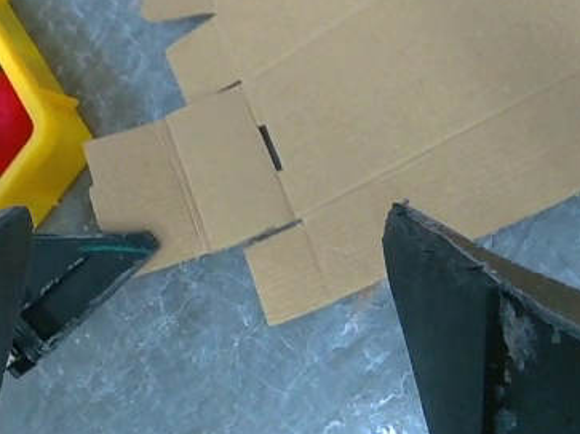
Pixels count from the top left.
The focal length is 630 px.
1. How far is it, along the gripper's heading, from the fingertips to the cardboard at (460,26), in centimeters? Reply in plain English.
Approx. 16.2 cm.
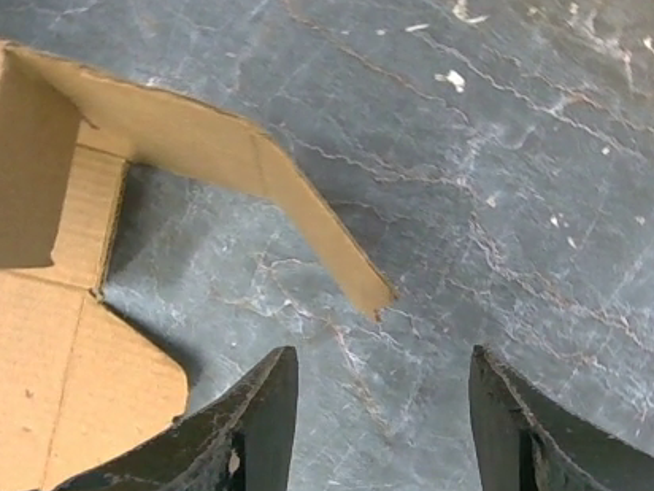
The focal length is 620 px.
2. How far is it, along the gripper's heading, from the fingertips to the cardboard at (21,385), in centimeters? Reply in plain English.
Approx. 3.5 cm.
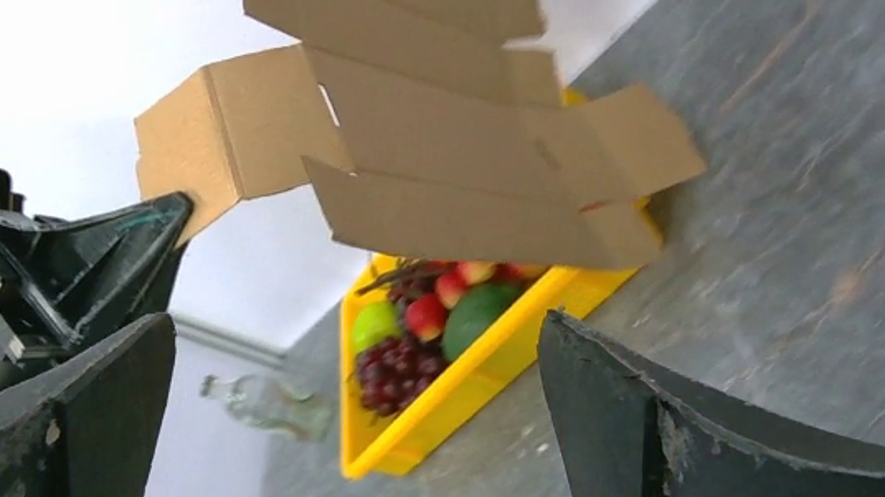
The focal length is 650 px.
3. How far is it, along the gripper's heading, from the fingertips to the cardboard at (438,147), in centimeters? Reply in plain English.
Approx. 17.3 cm.
